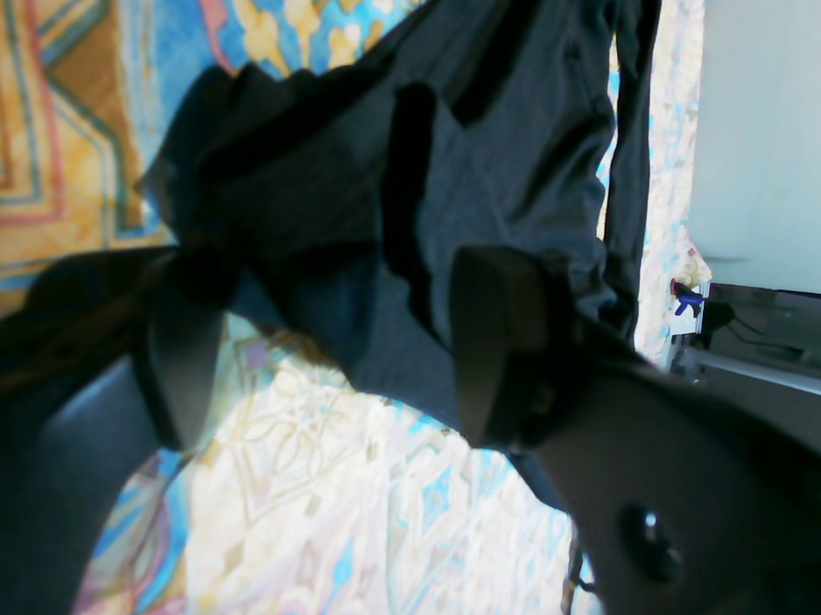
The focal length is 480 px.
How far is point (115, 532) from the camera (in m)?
0.106
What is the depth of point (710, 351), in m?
1.574
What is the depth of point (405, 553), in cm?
21.8
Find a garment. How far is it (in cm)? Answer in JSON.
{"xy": [481, 107], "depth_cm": 19.9}
